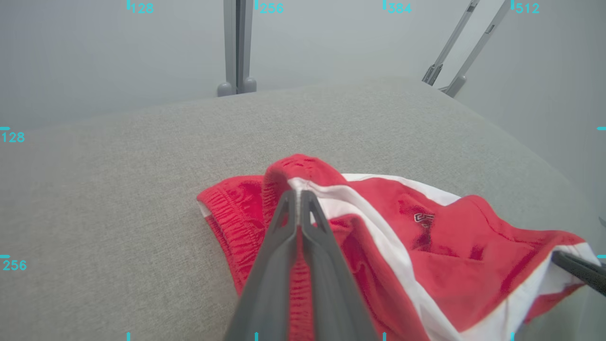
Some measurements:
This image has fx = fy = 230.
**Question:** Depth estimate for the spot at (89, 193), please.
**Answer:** Approximately 0.192 meters.

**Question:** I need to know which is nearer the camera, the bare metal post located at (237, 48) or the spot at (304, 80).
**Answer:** Should be the bare metal post located at (237, 48).

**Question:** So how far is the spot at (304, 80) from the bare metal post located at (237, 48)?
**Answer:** They're about 0.244 meters apart.

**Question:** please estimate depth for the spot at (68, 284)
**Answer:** Estimated at 0.145 meters.

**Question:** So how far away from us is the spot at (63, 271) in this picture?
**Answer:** Estimated at 0.149 meters.

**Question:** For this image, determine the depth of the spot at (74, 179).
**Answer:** Roughly 0.198 meters from the viewpoint.

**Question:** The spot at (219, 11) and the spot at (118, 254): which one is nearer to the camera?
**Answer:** The spot at (118, 254), it seems.

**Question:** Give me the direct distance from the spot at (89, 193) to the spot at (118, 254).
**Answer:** Straight line: 0.070 meters.

